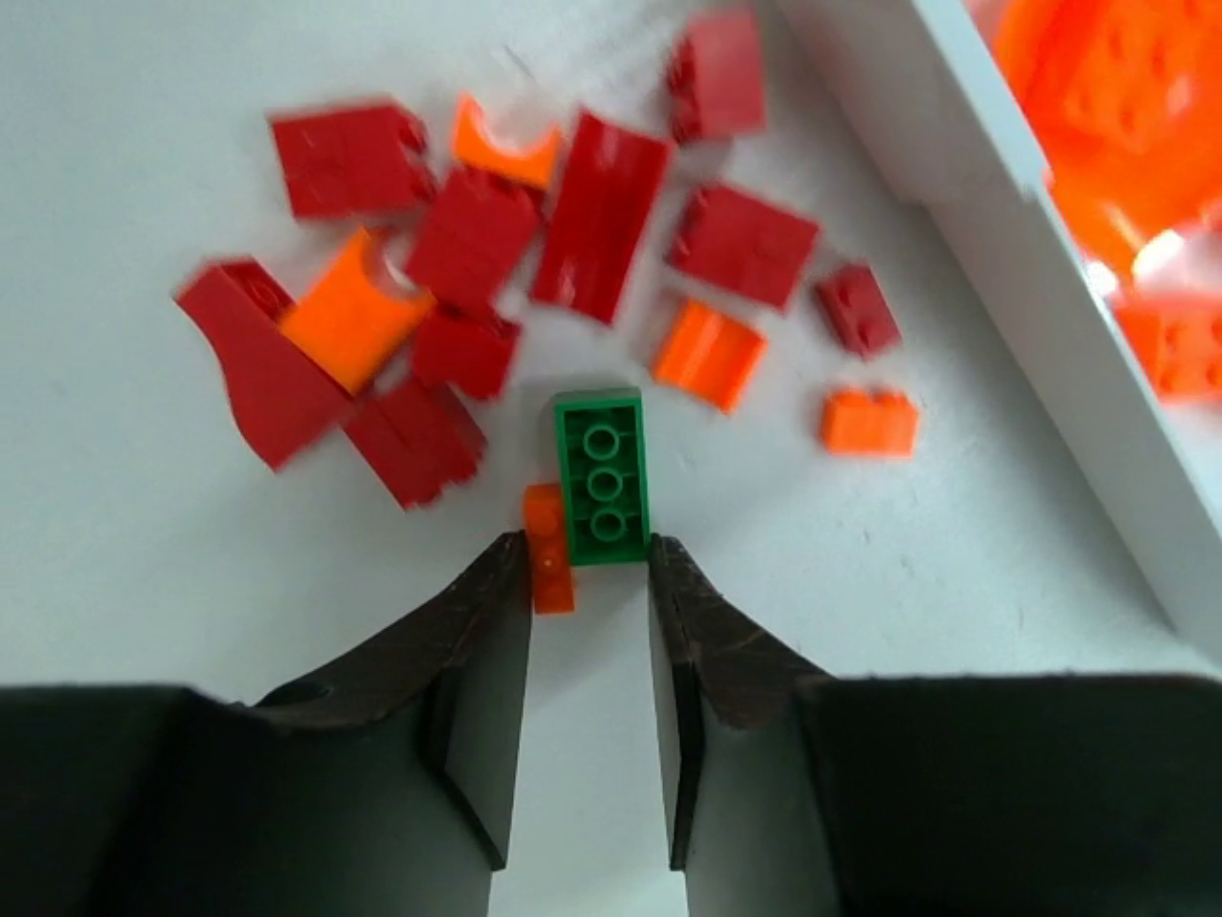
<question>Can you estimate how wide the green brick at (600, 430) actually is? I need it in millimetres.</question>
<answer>16 millimetres.</answer>
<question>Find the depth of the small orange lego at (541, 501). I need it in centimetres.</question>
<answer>14 centimetres.</answer>
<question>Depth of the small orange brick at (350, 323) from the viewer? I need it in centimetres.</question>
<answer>12 centimetres.</answer>
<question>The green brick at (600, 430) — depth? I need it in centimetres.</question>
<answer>14 centimetres.</answer>
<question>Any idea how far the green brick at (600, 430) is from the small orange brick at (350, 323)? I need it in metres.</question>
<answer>0.05 metres.</answer>
